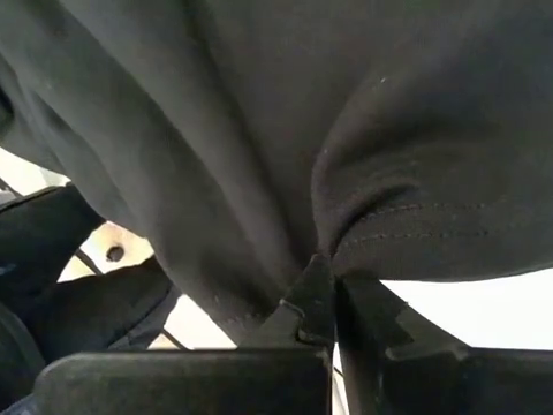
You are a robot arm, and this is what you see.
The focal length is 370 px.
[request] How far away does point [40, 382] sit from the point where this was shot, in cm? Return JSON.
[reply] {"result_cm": 3.6}
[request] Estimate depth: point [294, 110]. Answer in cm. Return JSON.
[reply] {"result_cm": 12.8}
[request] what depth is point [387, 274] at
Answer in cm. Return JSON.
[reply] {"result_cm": 11.2}
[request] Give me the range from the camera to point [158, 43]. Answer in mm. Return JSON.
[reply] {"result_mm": 132}
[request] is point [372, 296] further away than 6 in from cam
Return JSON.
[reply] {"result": false}
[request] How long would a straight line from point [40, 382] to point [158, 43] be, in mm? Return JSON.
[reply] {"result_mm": 123}
